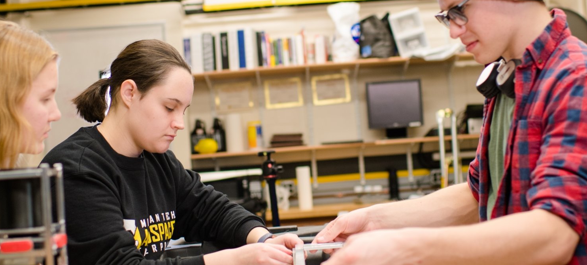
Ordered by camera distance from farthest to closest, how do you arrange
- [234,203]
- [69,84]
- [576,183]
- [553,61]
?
[69,84], [234,203], [553,61], [576,183]

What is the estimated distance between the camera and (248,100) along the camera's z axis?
5.00 metres

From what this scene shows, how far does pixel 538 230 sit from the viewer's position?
88 cm

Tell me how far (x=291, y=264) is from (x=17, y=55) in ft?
2.32

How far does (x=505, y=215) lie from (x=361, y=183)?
3756 mm

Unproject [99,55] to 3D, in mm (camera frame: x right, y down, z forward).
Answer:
(-1601, -636, 4678)

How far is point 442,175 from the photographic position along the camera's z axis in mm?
4048

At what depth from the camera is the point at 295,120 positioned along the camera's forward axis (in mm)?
5010

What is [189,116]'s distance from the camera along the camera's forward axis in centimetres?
491

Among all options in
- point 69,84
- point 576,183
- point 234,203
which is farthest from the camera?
point 69,84

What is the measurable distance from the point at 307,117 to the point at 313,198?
72 cm

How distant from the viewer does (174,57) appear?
1610mm

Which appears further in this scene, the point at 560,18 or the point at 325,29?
the point at 325,29

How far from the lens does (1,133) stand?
41.7 inches

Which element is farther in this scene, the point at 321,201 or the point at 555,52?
the point at 321,201

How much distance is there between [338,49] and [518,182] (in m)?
3.63

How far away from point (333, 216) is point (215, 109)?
145cm

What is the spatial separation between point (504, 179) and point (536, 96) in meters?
0.17

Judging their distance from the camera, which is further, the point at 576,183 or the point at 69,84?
the point at 69,84

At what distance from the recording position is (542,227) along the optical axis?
88cm

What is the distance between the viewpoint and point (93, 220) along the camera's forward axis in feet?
4.06

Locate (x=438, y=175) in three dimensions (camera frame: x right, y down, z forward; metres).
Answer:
(1.24, 0.36, 4.71)

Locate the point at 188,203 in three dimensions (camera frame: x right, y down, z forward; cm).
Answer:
(-33, 22, 175)
